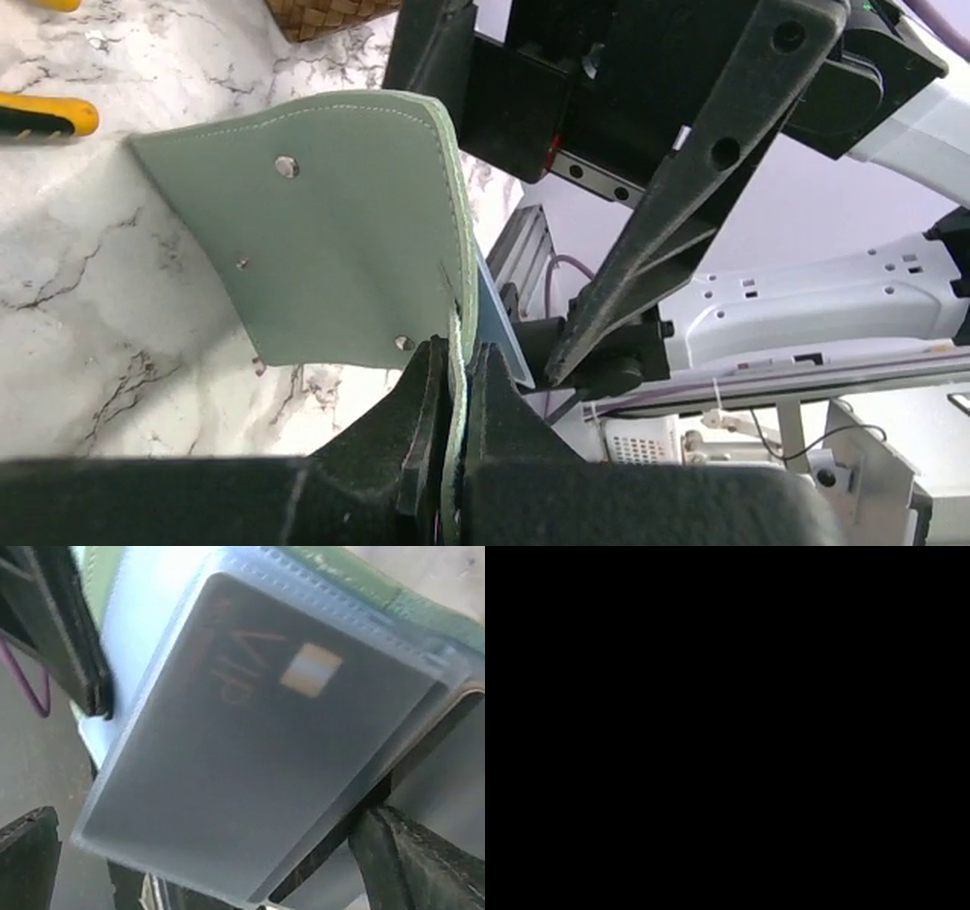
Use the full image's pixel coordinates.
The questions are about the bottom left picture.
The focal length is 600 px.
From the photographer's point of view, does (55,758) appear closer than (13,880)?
No

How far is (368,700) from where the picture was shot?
11.6cm

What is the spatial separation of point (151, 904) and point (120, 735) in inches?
9.71

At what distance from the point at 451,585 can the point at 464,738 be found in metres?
0.098

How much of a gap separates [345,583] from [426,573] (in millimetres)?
124

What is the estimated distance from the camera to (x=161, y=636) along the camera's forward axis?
11.7 centimetres

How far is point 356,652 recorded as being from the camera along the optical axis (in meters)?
0.110

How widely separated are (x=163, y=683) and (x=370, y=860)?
6.6 cm

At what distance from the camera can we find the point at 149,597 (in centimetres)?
12.0

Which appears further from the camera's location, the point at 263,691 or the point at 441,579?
the point at 441,579

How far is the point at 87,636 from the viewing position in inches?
5.68

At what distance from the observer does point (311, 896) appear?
159mm

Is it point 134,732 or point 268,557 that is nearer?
point 268,557

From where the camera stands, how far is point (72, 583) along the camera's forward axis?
14.5cm

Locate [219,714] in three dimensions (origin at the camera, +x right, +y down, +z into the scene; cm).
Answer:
(-0.5, -0.3, 12.2)

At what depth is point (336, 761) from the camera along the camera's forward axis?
4.99 inches

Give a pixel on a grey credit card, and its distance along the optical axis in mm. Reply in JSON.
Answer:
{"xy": [262, 731], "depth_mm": 123}

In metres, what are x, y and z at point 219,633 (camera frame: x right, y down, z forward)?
(-0.004, -0.017, 0.110)
